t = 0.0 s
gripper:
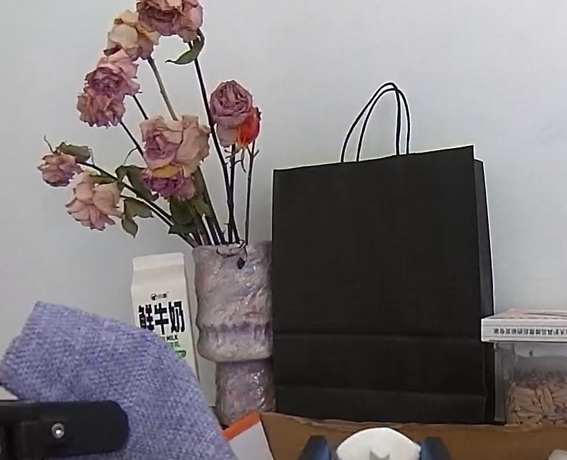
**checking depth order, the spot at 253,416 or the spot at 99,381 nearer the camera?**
The spot at 99,381

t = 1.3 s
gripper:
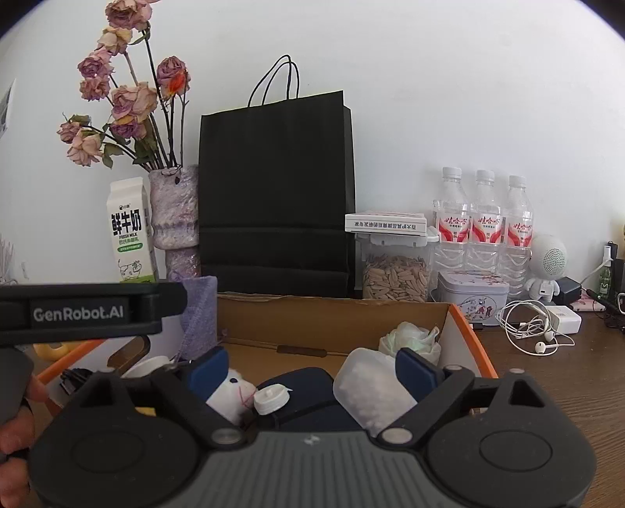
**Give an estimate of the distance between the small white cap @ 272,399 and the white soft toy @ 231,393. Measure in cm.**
Roughly 3.2 cm

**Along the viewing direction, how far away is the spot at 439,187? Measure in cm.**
Roughly 45.1 cm

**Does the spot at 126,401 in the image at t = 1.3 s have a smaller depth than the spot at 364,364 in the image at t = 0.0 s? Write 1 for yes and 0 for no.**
1

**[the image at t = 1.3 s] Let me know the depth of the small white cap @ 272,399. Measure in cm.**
Roughly 19.6 cm

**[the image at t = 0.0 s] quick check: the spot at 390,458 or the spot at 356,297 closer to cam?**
The spot at 390,458

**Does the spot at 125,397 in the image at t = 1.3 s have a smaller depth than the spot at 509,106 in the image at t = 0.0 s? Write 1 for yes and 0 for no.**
1

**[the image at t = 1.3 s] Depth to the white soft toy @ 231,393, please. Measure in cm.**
Roughly 20.0 cm

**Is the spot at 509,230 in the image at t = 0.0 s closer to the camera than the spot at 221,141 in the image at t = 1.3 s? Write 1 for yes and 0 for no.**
0

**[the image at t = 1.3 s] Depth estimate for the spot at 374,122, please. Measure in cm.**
Roughly 44.4 cm

